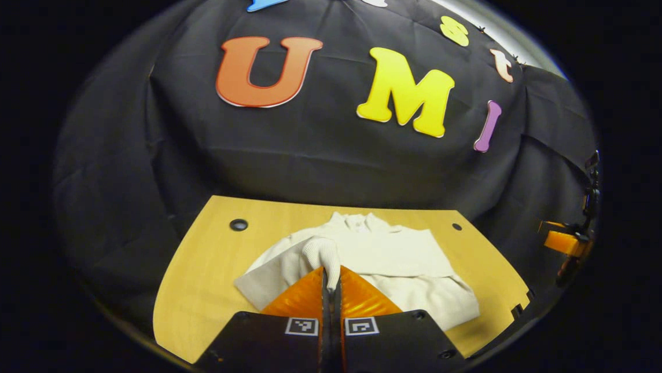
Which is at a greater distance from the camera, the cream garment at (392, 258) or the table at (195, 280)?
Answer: cream garment
